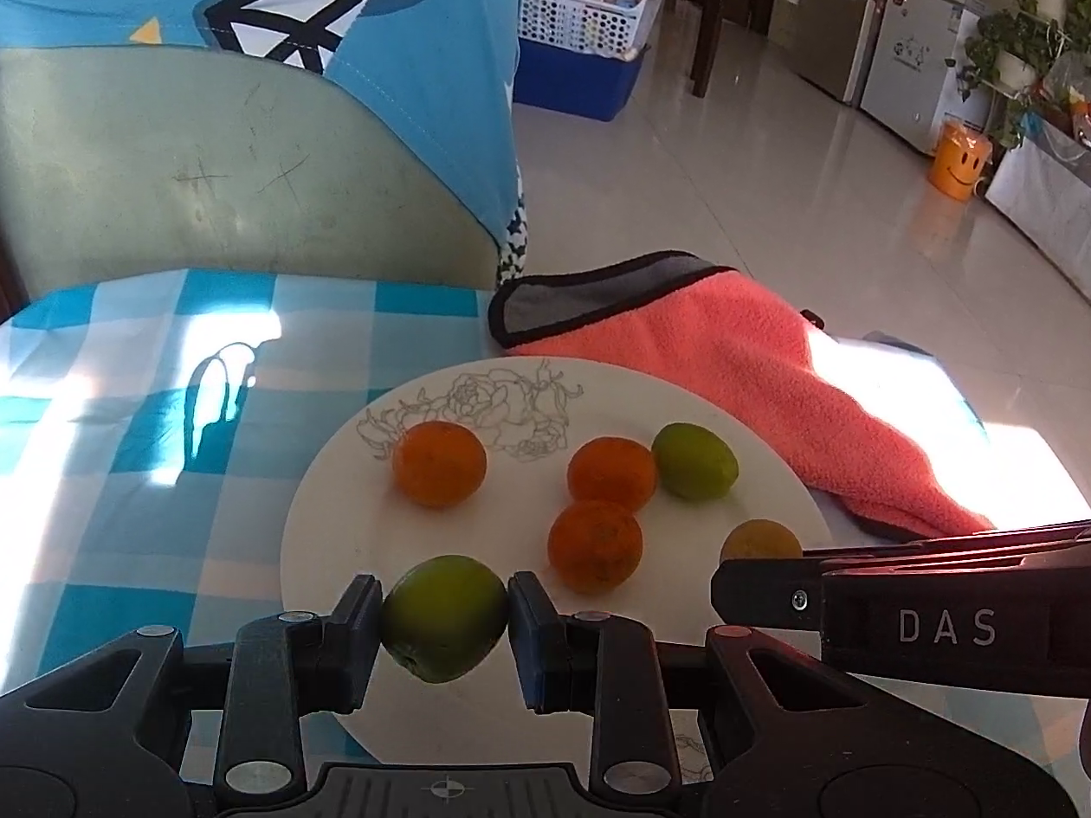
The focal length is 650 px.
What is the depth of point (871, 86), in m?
2.10
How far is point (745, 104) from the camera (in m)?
1.95
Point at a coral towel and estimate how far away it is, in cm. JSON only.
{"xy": [676, 318], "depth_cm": 31.1}
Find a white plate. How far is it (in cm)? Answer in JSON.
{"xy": [532, 411], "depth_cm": 27.8}
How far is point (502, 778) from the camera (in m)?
0.06
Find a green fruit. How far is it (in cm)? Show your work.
Pixel: (446, 615)
Edge pixels: (398, 663), (490, 570)
Size in pixels = √((490 - 398)² + (663 - 570)²) = 131 px
True size ≈ 2.9 cm
Depth = focal length × true size / size in pixels = 650 × 2.9 / 131 = 14.4 cm
